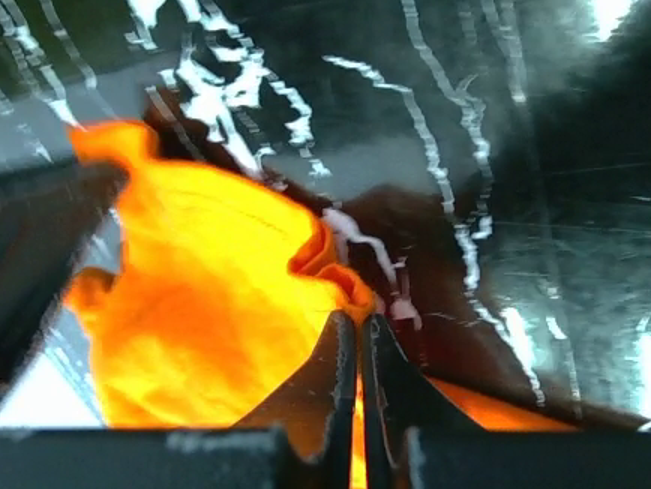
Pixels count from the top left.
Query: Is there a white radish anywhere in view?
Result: No, there's no white radish in view.
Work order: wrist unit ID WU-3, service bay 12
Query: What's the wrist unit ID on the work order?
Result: WU-3
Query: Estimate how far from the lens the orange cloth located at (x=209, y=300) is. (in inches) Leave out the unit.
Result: 8.6
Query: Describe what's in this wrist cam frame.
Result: A dark gripper is closed at a bunched-up orange cloth lying on a shiny, dark surface with wavy, bright reflections.
